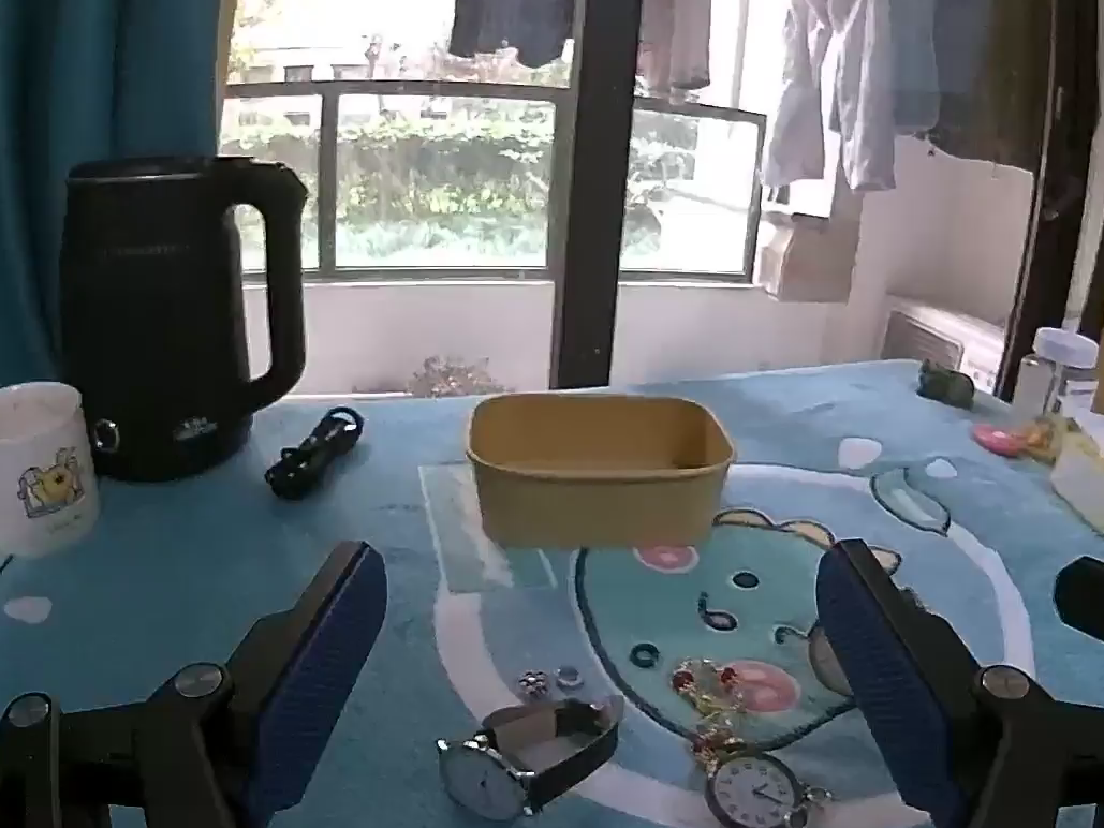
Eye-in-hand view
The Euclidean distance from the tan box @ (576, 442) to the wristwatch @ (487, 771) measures 0.28 m.
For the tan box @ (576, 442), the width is 0.15 m.
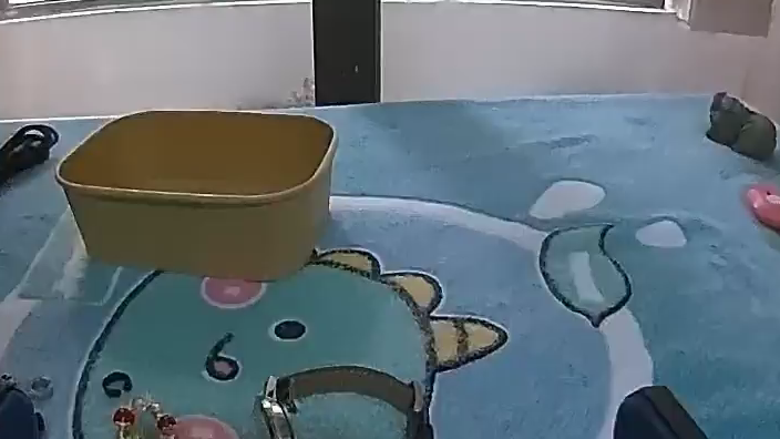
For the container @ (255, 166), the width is 0.15 m.
